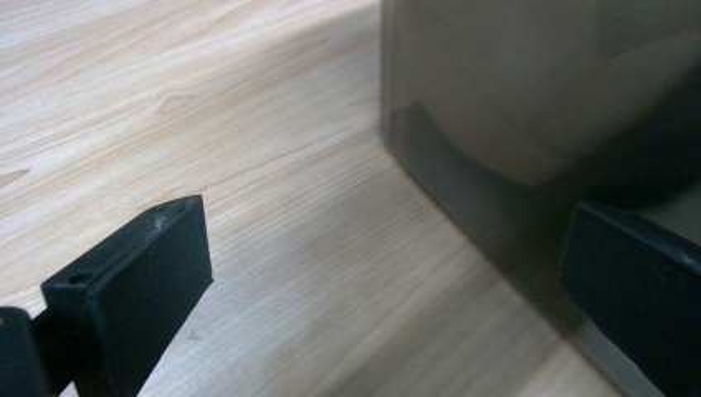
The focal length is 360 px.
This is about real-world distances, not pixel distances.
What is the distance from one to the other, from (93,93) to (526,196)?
224 millimetres

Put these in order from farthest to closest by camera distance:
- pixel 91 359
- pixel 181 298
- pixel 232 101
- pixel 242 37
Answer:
pixel 242 37, pixel 232 101, pixel 181 298, pixel 91 359

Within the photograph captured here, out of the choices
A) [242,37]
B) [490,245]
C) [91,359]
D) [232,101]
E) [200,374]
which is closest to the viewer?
[91,359]

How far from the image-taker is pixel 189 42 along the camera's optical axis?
22.6 cm

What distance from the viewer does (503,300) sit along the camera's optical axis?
0.143m

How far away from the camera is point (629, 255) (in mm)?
72

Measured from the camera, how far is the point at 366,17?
24.7cm

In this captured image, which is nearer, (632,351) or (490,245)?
(632,351)

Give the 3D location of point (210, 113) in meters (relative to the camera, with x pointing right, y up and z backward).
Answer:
(-0.075, 0.046, -0.193)

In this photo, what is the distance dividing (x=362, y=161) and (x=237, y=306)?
3.46 inches

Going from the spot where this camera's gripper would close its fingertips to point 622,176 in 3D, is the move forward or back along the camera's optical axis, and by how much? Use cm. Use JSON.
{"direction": "back", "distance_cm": 3.3}

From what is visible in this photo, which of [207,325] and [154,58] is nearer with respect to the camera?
[207,325]

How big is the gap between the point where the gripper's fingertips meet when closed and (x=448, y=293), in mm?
52

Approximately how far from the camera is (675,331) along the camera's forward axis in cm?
6.4

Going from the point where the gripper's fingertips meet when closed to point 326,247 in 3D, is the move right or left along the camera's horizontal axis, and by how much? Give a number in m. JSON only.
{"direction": "left", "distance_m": 0.020}

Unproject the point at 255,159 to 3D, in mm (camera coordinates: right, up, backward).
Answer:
(-47, 19, -177)

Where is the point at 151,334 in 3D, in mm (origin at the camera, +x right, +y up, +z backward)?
(-38, -26, -68)

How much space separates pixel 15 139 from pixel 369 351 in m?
0.200

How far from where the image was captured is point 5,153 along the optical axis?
174 mm

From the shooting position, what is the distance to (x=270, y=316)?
0.449 ft

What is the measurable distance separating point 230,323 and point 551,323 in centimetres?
12.4

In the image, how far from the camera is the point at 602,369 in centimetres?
13.0

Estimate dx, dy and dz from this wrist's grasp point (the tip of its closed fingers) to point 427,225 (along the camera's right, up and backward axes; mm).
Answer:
(25, -5, -47)

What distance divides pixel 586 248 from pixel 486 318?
67mm

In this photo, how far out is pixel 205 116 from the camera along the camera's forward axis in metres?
0.191

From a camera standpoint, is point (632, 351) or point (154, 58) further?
point (154, 58)

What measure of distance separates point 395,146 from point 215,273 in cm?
9.8
